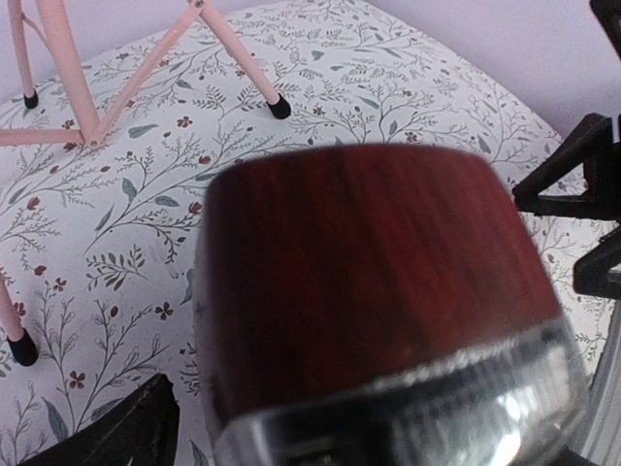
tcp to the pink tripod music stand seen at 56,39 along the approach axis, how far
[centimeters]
12.9 centimeters
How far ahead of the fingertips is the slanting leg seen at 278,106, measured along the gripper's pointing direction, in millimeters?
269 millimeters
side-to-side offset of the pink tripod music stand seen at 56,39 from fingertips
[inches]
left 6.7 inches
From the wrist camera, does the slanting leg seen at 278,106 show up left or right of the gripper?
left
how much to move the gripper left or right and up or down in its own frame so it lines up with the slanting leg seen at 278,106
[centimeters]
left 2.9 centimeters, up 6.2 centimeters
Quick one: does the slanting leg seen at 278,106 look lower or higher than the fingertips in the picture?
higher
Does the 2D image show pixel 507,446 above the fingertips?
no
